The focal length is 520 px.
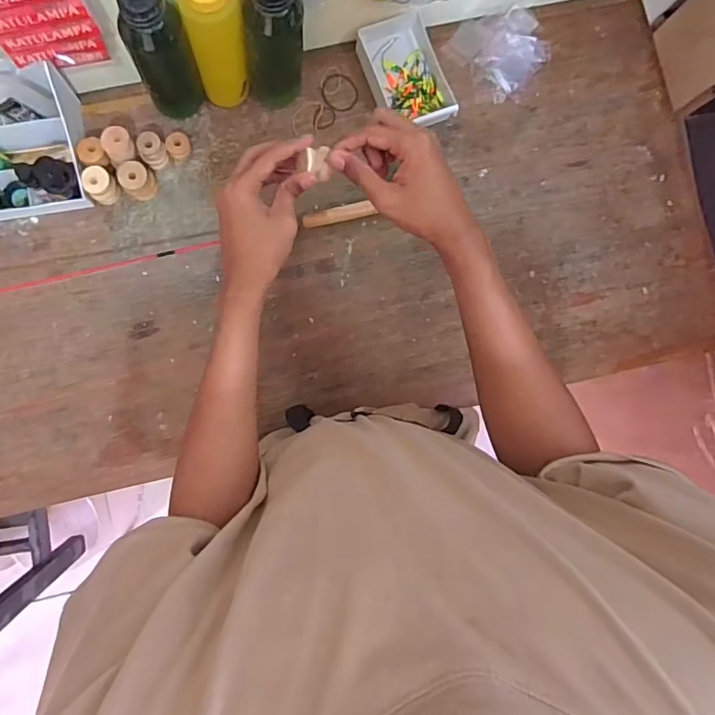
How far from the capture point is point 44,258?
0.601m

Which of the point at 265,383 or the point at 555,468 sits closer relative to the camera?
the point at 555,468

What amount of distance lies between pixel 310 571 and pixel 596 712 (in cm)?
13.6

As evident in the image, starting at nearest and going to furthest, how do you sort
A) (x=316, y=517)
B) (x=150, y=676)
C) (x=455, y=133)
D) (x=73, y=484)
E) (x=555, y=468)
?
(x=150, y=676)
(x=316, y=517)
(x=555, y=468)
(x=73, y=484)
(x=455, y=133)

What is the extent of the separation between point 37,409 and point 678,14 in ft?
3.389

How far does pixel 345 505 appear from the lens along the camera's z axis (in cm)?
33.0

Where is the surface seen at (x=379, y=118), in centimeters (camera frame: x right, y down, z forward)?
(1.7, -19.8, 42.1)

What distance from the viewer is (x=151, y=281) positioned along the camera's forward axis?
2.031 ft

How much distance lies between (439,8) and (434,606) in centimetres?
67.5

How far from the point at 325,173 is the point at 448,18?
0.371 m

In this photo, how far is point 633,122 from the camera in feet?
2.275

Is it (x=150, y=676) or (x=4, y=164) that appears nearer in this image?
(x=150, y=676)

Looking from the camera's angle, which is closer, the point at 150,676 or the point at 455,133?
the point at 150,676

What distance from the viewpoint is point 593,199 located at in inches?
27.50

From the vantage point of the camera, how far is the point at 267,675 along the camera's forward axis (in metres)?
0.233

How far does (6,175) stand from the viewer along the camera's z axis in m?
0.572

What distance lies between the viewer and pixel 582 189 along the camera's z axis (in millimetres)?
695

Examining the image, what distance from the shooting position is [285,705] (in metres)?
0.222

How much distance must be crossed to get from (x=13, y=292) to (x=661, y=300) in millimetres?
811

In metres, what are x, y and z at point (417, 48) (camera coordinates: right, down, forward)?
(0.077, -0.401, 0.659)

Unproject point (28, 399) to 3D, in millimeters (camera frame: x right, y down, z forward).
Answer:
(-400, 51, 599)

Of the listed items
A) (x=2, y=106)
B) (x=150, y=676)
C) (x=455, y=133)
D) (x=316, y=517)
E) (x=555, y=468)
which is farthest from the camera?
(x=455, y=133)

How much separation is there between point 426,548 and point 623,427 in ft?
2.881
